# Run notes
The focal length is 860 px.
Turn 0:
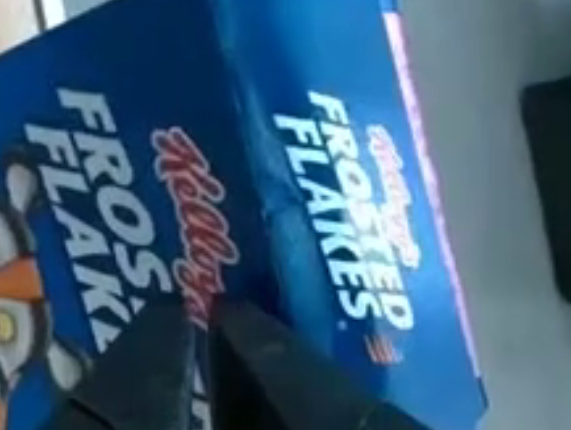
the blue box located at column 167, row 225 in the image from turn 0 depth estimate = 11.4 cm
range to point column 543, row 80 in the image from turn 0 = 243.2 cm
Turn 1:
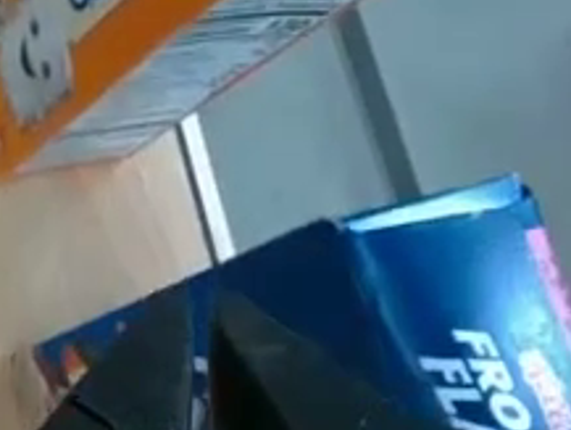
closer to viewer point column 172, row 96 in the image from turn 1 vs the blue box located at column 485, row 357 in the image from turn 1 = The blue box located at column 485, row 357 in the image from turn 1
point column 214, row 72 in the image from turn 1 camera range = 18.2 cm
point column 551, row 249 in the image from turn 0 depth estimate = 234.1 cm
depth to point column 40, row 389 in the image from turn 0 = 13.8 cm
